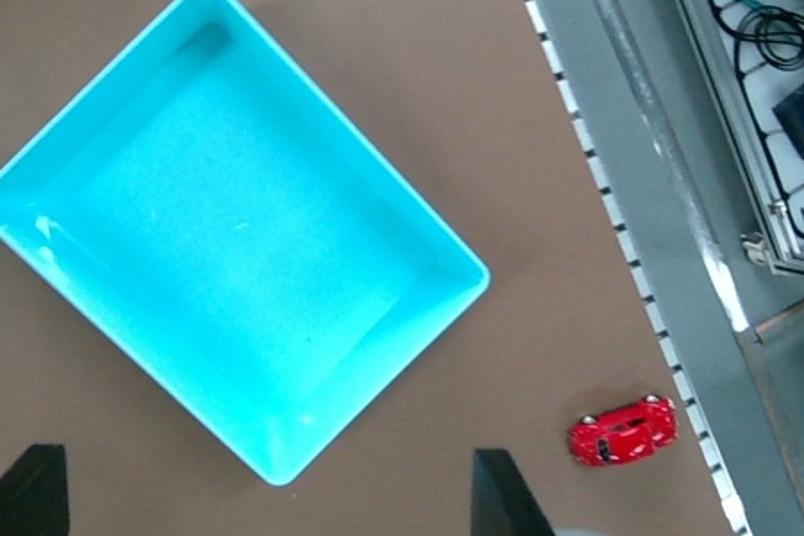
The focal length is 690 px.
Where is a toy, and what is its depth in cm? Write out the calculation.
Position in the image: (617, 436)
Edge pixels: (571, 452), (674, 417)
Apparent size = √((674 − 571)² + (452 − 417)²) = 109 px
True size ≈ 10.6 cm
Distance from the camera = focal length × true size / apparent size = 690 × 10.6 / 109 = 67.1 cm
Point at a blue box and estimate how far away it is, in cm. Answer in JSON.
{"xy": [213, 213], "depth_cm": 61.3}
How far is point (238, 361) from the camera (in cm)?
63.0
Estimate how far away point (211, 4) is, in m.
0.54
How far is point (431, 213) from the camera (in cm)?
53.2
